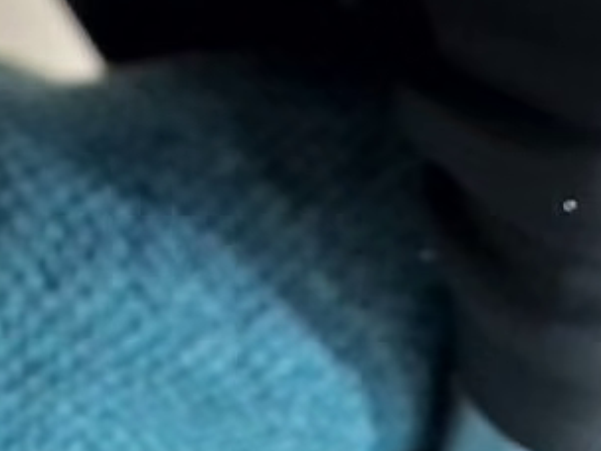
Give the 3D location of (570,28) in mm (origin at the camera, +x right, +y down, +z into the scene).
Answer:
(23, -17, 55)

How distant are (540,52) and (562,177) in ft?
0.037

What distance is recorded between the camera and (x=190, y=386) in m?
0.071

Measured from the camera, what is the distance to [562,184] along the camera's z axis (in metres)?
0.054

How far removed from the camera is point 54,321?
0.233 ft

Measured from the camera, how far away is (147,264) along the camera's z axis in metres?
0.073

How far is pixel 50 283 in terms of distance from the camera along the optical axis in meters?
0.072

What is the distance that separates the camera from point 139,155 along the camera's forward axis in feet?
0.249

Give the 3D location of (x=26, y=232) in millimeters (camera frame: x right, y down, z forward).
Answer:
(-29, 1, 73)

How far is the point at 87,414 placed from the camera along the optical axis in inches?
2.74

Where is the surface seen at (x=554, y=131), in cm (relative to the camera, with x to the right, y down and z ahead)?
(2.3, -0.8, 5.6)

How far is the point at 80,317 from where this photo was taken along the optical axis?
0.234ft

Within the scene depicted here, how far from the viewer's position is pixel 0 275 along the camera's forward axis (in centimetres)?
7.1
